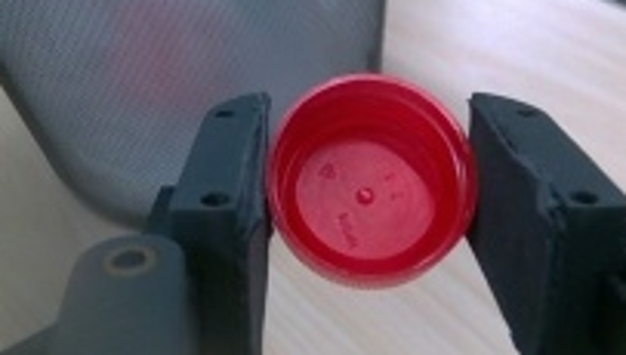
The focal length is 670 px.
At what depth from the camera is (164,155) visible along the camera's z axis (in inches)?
11.59

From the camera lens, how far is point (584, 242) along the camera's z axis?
2.89 inches

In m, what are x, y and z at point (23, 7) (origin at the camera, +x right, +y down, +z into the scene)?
(-0.103, -0.060, 0.232)

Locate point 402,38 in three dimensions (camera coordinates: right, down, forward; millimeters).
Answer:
(57, -89, 421)

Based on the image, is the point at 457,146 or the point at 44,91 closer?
the point at 457,146

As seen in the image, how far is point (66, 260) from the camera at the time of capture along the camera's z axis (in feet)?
1.082

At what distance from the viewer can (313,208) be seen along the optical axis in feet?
0.321

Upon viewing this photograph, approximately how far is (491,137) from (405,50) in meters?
0.333

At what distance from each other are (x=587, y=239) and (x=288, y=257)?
0.830ft

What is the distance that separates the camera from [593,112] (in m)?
0.367

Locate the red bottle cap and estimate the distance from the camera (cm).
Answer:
(368, 183), 10.0 cm

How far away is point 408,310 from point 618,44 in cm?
22.4

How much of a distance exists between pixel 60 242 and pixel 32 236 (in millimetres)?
16

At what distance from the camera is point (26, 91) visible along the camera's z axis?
0.924ft

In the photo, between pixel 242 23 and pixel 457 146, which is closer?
pixel 457 146

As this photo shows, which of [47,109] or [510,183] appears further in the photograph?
[47,109]

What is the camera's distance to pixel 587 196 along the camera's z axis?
0.245ft

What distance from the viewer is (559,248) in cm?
7.4
